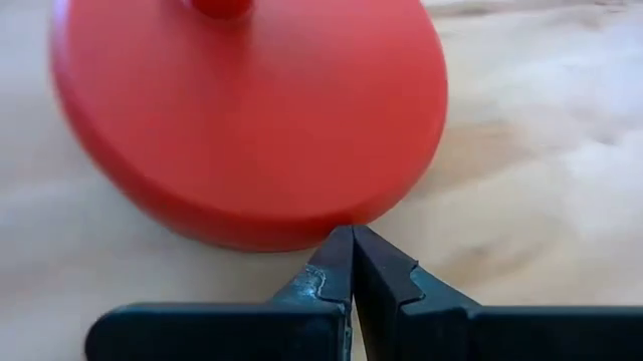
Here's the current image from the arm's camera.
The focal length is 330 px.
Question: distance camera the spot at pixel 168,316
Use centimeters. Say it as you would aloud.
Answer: Three centimetres.

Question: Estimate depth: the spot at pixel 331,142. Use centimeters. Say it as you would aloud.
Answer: Ten centimetres.

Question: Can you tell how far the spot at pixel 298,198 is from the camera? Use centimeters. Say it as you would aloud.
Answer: Nine centimetres.

